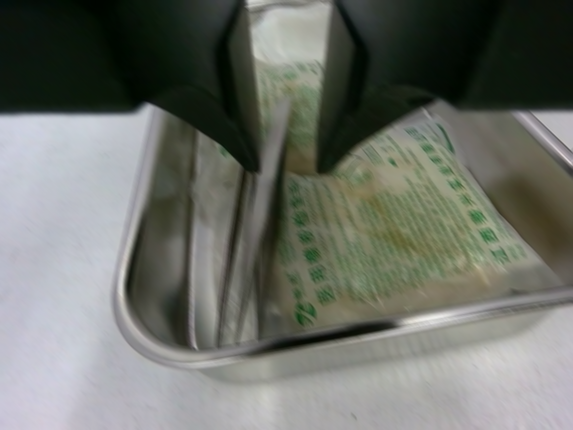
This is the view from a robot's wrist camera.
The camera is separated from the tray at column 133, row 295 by 10.8 cm.
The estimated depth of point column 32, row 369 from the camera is 14.1 cm.
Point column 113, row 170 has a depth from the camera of 21.7 cm.
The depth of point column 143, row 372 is 13.4 cm.
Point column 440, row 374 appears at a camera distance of 12.3 cm.
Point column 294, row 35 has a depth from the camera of 23.5 cm.
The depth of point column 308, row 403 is 12.2 cm.
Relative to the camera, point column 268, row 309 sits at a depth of 13.5 cm.
